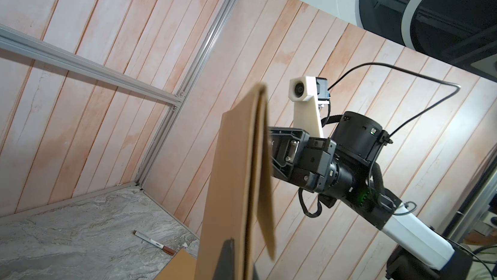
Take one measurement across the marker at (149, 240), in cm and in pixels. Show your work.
Real span ≈ 14.1 cm
Edges: (132, 232), (175, 254)
Apparent span = √((175 - 132)² + (254 - 232)²) = 48 px
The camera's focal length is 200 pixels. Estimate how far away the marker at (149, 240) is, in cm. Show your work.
Depth = focal length · real span / apparent span = 200 · 14.1 / 48 = 58.8 cm
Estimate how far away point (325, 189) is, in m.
0.285
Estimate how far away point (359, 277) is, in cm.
69.8
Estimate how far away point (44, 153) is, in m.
0.495
